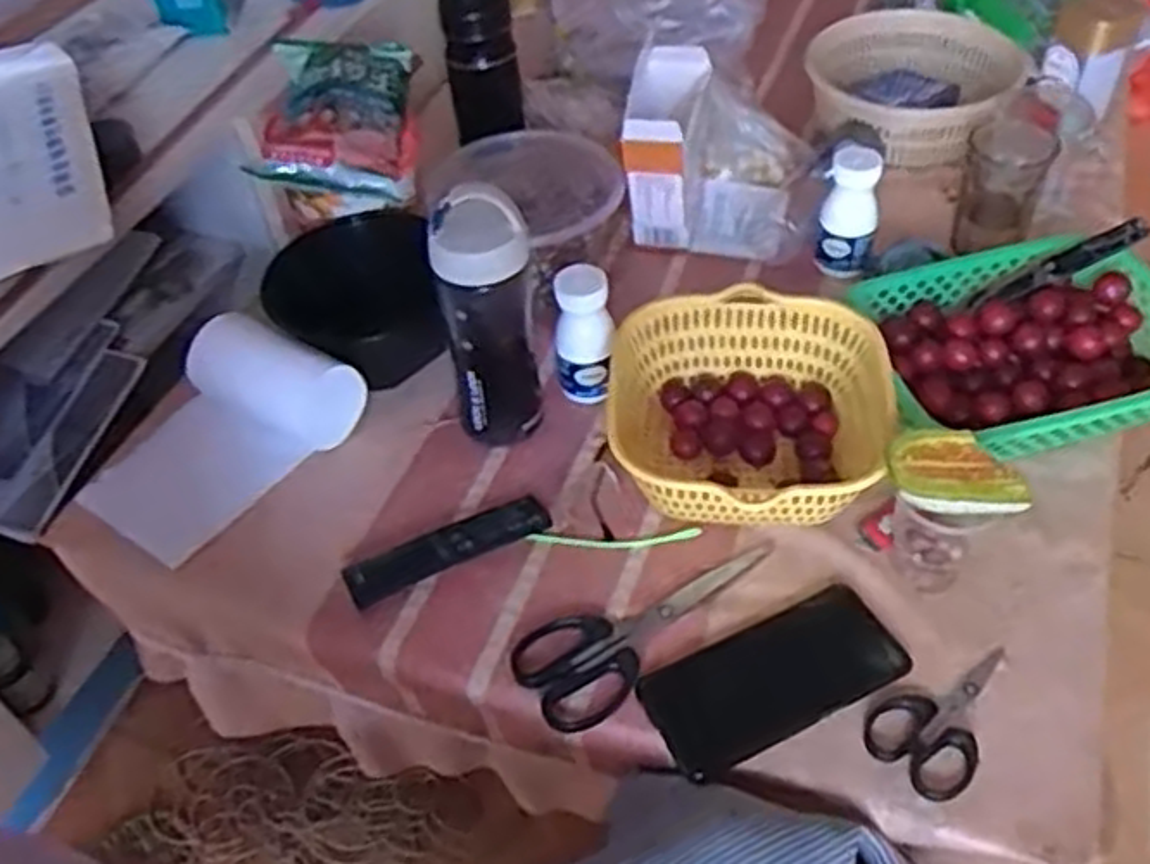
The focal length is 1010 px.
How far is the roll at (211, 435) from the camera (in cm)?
77.9
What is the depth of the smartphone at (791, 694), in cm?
64.4
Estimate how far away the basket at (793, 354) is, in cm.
74.8
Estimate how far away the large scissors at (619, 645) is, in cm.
67.0
